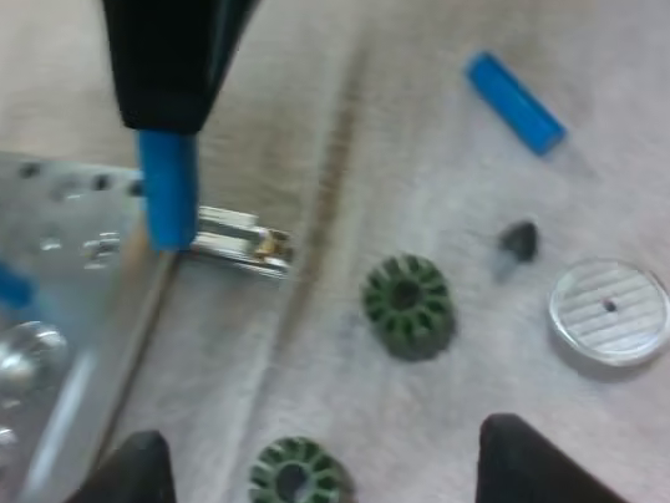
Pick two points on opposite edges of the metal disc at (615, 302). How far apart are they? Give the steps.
Actual size ≈ 4.4 cm
Opposite edges: (593, 357), (632, 265)
Size in pixels = sqrt((632 - 593)^2 + (357 - 265)^2) = 100 px
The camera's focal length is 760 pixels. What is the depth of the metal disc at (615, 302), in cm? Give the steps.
Depth = focal length * actual size / size in pixels = 760 * 4.4 / 100 = 33.4 cm
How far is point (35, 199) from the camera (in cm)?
40.0
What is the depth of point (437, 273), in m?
0.343
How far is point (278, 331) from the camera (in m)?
0.392
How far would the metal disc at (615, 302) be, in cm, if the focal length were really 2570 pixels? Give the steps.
Depth = focal length * actual size / size in pixels = 2570 * 4.4 / 100 = 113.1 cm
